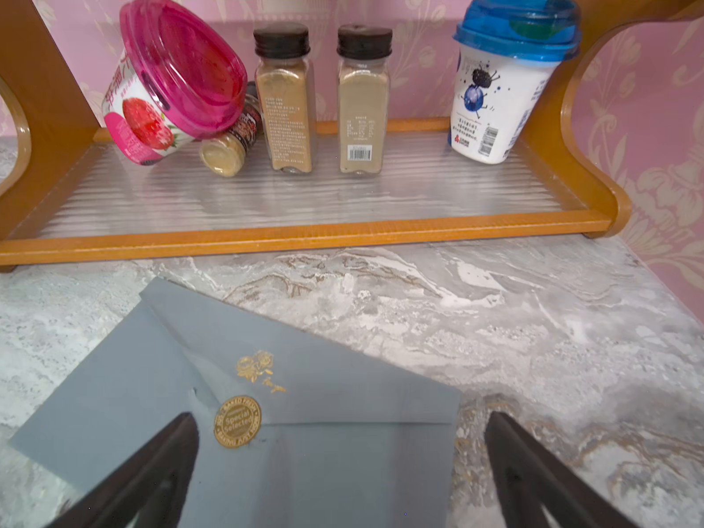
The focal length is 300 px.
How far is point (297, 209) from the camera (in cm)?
26.1
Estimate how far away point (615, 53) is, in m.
0.303
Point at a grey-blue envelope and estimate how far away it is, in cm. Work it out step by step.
Position in the image: (281, 413)
Opposite edges: (73, 369), (447, 506)
Size in pixels = √((447 - 73)² + (506 - 369)²) = 398 px
Real size ≈ 22.1 cm
Depth = focal length × real size / size in pixels = 300 × 22.1 / 398 = 16.7 cm
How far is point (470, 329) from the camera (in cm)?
20.1
